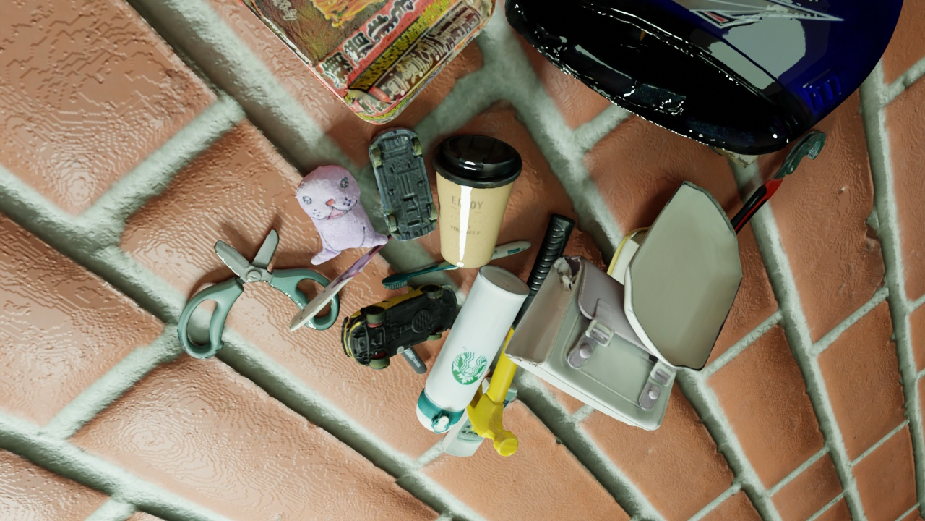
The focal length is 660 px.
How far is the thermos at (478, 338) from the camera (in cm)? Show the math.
Edges: (508, 271), (430, 431)
Physical span parallel to the image plane ≈ 22.3 cm
Apparent span = sqrt((508 - 430)^2 + (431 - 271)^2) = 178 px
Depth = focal length * physical span / apparent span = 660 * 22.3 / 178 = 82.7 cm
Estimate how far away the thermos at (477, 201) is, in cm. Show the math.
Edges: (477, 134), (477, 268)
Physical span parallel to the image plane ≈ 14.3 cm
Apparent span = 268 - 134 = 134 px
Depth = focal length * physical span / apparent span = 660 * 14.3 / 134 = 70.4 cm
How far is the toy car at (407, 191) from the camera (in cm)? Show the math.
Edges: (390, 128), (417, 238)
Physical span parallel to the image plane ≈ 11.8 cm
Apparent span = sqrt((417 - 390)^2 + (238 - 128)^2) = 113 px
Depth = focal length * physical span / apparent span = 660 * 11.8 / 113 = 68.9 cm
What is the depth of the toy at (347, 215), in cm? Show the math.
Edges: (325, 165), (350, 249)
Physical span parallel to the image plane ≈ 8.9 cm
Apparent span = sqrt((350 - 325)^2 + (249 - 165)^2) = 88 px
Depth = focal length * physical span / apparent span = 660 * 8.9 / 88 = 66.8 cm
